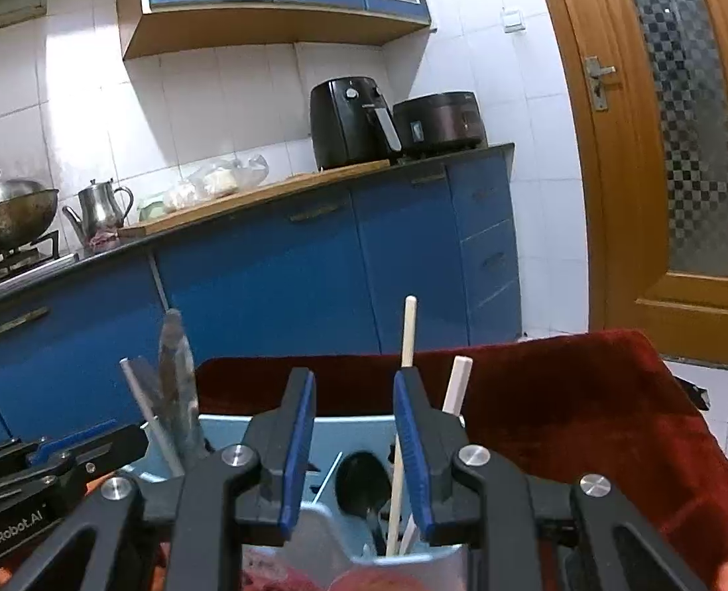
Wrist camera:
What is the direct line distance between pixel (524,129) and the dark spoon at (361,480) (mm)?
1409 mm

What is the direct line distance between pixel (354,193) and pixel (182,163) (mm)?
583 mm

What is the direct line distance between pixel (580,283) and pixel (258,181) (mm)?
1162 mm

What is the direct line distance between pixel (268,263) and pixel (412,137) (mm)?
787 mm

